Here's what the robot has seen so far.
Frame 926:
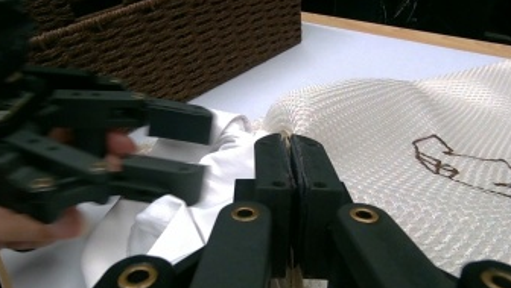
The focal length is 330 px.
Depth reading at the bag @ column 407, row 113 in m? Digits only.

0.249

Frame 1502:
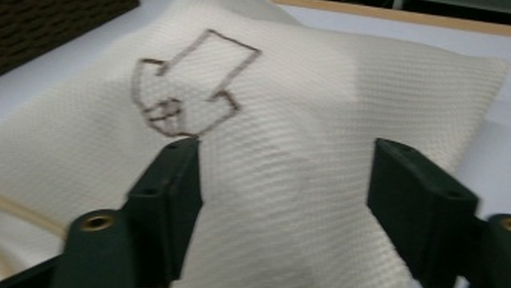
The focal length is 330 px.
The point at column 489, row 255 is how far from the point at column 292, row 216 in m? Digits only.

0.110

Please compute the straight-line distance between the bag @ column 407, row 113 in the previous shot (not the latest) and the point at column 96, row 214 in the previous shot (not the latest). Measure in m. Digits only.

0.252

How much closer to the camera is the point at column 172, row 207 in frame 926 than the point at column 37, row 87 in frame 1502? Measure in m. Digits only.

0.177

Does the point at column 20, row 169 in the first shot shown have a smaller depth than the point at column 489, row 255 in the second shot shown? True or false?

False

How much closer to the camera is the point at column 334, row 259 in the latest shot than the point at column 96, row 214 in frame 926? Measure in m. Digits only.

0.091

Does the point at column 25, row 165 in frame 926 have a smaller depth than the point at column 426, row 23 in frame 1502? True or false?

True

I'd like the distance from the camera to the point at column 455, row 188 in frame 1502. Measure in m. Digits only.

0.073

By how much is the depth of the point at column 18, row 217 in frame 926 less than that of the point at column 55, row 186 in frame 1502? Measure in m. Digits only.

0.043

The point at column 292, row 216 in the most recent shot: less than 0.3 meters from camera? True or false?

True

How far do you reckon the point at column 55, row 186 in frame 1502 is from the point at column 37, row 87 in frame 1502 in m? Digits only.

0.186

